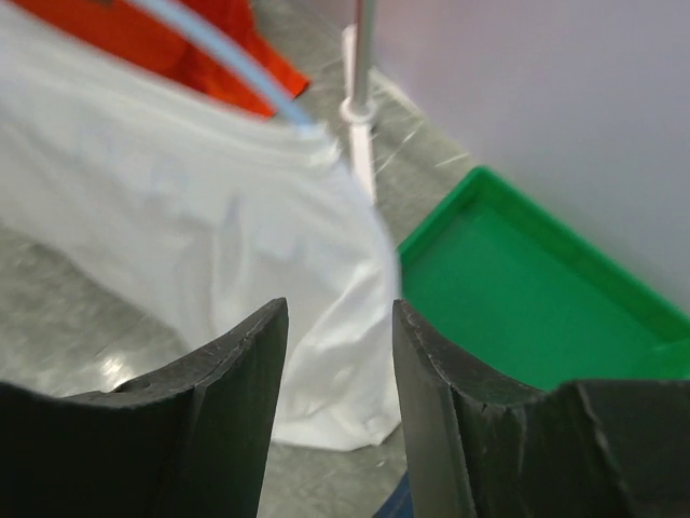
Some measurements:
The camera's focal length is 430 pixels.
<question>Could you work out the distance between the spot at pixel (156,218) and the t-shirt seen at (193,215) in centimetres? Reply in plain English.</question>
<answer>Straight line: 3.3 centimetres.</answer>
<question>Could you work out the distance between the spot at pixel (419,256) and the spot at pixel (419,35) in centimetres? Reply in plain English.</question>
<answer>Straight line: 33.0 centimetres.</answer>
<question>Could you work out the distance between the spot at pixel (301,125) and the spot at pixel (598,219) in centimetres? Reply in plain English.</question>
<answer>Straight line: 51.4 centimetres.</answer>
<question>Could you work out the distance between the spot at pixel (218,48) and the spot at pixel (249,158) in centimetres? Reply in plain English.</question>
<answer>Straight line: 5.5 centimetres.</answer>
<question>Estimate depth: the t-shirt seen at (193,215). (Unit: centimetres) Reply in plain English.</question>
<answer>The t-shirt seen at (193,215) sits about 26.3 centimetres away.</answer>
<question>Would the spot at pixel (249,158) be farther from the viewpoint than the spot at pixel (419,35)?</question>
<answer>no</answer>
